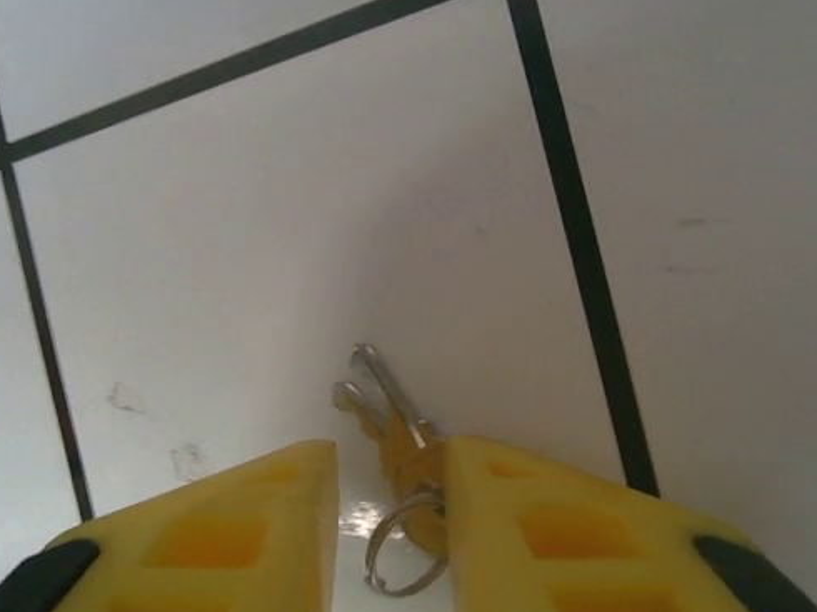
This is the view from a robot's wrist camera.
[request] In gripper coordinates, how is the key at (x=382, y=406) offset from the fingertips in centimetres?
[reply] Left by 0.1 cm, up by 0.3 cm, forward by 1.1 cm.
